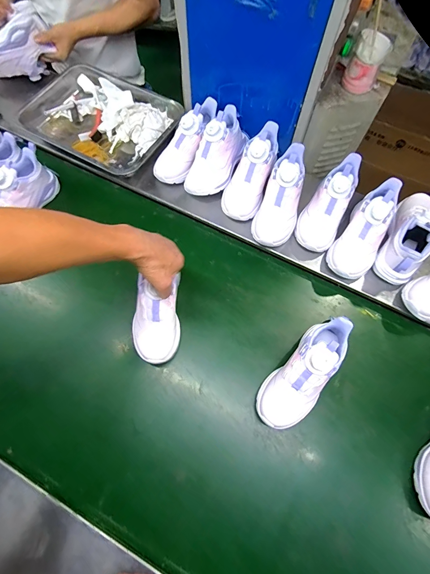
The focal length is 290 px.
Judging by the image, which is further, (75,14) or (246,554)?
(75,14)

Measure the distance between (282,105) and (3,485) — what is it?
858 mm

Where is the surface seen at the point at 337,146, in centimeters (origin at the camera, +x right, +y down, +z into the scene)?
(29.1, -33.4, 70.1)

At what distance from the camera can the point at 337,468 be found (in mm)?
511

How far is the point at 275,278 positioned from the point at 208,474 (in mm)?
393

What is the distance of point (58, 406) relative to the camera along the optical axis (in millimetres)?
543

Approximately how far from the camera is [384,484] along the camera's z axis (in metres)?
0.502

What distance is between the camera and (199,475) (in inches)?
19.95

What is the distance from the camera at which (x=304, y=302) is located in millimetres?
624

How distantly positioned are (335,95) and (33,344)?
0.790m

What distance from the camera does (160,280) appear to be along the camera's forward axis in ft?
1.447

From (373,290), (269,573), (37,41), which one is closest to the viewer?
(269,573)

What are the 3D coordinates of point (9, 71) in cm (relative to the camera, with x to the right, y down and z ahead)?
(-54.2, -56.7, 77.6)

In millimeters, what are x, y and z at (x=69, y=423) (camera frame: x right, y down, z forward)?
(-260, 244, 528)

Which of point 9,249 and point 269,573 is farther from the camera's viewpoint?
point 269,573

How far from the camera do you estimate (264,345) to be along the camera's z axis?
1.937ft

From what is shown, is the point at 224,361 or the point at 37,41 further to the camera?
the point at 37,41

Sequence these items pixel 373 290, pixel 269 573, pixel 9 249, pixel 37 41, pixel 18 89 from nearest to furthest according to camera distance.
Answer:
pixel 9 249 < pixel 269 573 < pixel 373 290 < pixel 37 41 < pixel 18 89

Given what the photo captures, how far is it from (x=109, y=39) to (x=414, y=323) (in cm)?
113.9

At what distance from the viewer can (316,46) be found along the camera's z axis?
497 mm

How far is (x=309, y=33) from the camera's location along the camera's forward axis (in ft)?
1.595

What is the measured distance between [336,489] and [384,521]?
0.280 ft

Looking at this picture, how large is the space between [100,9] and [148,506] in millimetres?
1198
